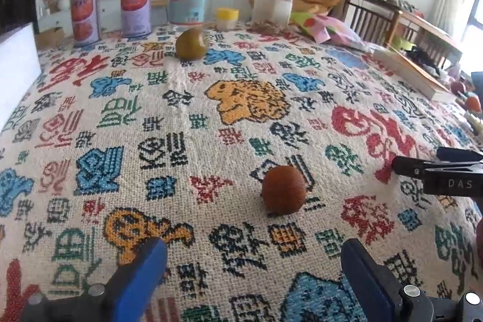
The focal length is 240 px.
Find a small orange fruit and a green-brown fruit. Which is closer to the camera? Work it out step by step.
Small orange fruit: at (284, 190), depth ≈ 14.2 cm
Green-brown fruit: at (191, 42), depth ≈ 28.2 cm
Comparison: 14.2 < 28.2
Answer: small orange fruit
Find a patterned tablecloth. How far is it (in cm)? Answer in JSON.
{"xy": [216, 134], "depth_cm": 20.4}
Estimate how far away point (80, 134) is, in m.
0.18
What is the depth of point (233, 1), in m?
2.20
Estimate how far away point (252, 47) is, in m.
0.38
